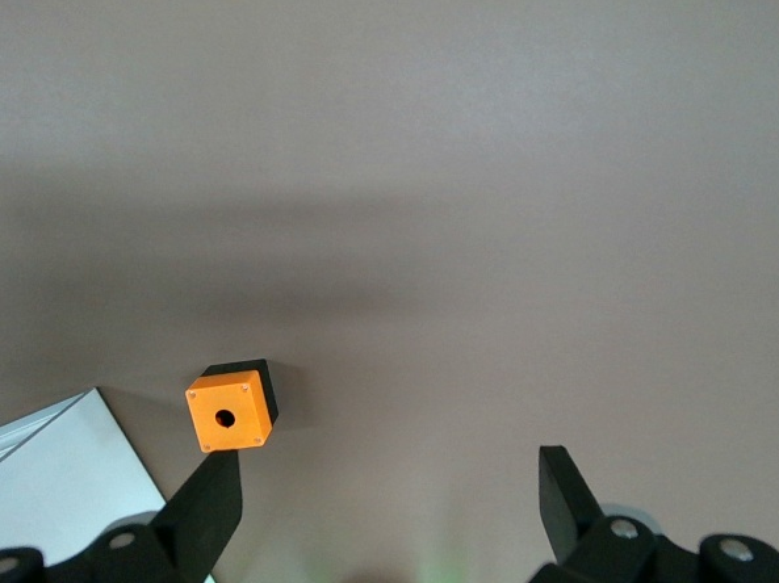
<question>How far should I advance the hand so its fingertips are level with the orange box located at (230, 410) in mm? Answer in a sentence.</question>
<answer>Along the tool axis, the orange box located at (230, 410) sits beyond the tool tip by 376 mm.</answer>
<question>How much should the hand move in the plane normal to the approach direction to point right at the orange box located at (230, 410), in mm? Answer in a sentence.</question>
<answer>In gripper coordinates, pointing the fingers straight at the orange box located at (230, 410) calls for a shift of 196 mm left and 137 mm down.</answer>
